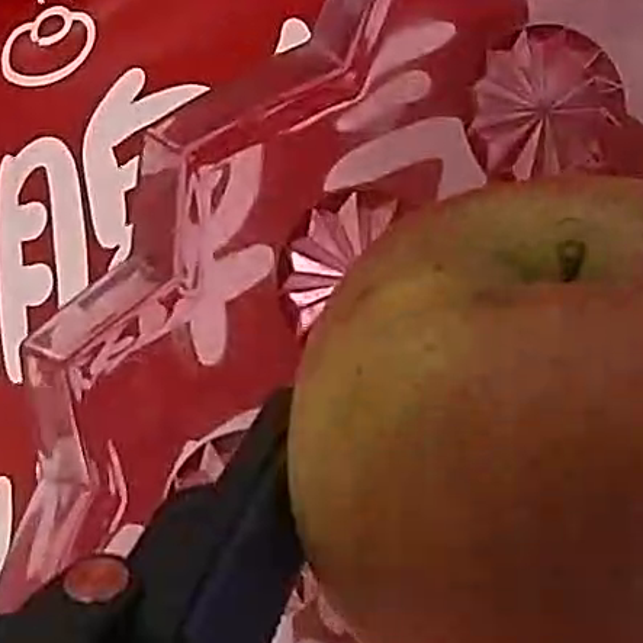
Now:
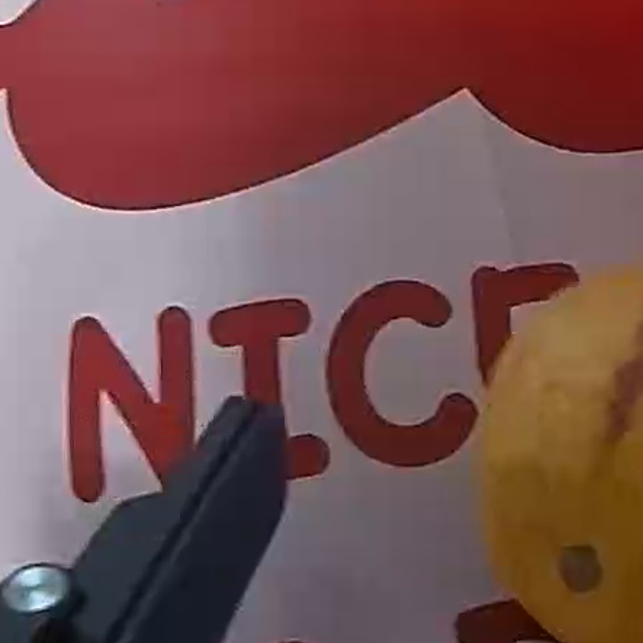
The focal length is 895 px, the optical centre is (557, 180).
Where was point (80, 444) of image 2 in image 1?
out of view
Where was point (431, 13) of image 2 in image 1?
out of view
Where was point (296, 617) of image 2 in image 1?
out of view
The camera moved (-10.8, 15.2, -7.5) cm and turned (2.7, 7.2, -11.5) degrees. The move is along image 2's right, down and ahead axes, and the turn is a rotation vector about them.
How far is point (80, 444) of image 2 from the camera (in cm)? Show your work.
Match in image 1: out of view, so can't triangulate
Depth ≈ 12.7 cm
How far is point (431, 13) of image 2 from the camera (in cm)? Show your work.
Match in image 1: out of view, so can't triangulate
Depth ≈ 18.4 cm
